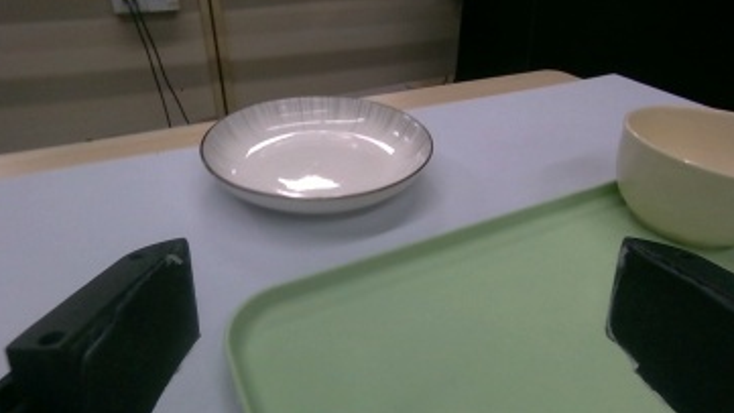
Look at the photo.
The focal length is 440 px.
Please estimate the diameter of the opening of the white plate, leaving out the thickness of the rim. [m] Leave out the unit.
0.170
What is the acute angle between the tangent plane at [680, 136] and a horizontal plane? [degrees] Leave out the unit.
73
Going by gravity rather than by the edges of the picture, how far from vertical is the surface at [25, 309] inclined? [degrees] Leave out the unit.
90
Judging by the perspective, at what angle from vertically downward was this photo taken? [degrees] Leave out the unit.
56
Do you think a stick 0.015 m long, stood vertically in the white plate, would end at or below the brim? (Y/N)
Y.
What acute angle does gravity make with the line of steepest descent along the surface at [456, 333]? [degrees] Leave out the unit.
89
